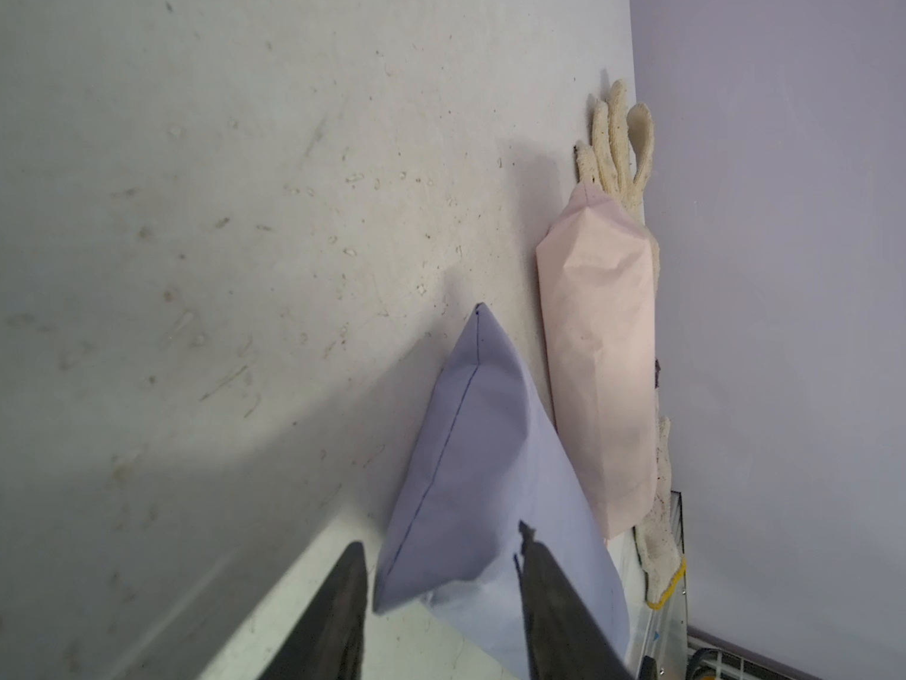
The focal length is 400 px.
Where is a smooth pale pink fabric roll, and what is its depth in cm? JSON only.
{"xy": [594, 251], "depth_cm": 16.2}
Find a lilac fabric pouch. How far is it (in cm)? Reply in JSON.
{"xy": [456, 575], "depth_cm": 9.7}
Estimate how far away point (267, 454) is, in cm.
9.2
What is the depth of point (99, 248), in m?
0.07
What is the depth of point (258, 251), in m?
0.09
